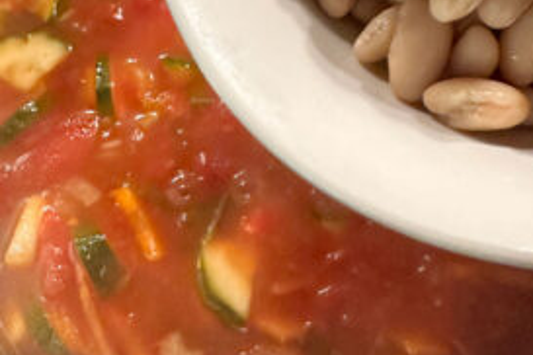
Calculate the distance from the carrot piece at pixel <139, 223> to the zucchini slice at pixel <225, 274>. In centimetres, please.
2.1

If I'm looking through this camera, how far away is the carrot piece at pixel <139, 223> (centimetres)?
29.4

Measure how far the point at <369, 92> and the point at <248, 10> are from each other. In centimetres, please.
2.3

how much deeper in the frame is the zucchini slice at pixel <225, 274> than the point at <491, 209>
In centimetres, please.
7.7

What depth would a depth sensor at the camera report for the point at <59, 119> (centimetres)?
31.2

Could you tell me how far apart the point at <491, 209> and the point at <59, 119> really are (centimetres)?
13.0

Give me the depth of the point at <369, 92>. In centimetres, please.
23.0

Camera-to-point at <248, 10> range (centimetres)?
23.3

